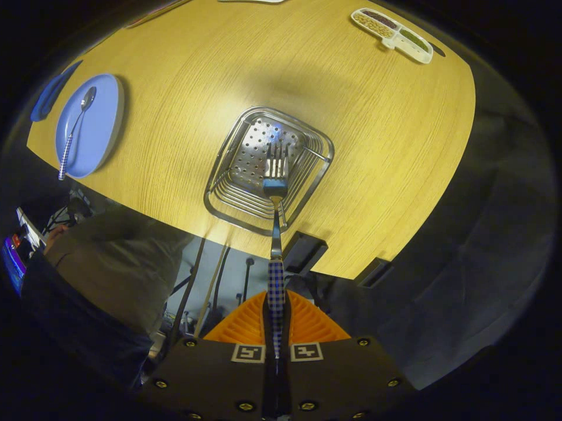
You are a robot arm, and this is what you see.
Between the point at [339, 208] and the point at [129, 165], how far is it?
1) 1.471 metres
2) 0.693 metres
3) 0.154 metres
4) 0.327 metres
4
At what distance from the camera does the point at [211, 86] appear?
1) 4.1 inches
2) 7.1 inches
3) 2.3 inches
2
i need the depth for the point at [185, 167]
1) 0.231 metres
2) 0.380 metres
1
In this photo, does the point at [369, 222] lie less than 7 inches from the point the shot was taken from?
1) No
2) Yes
1
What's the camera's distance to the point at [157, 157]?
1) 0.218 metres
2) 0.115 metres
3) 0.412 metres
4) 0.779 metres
1
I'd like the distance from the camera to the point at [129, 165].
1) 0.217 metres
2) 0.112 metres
1
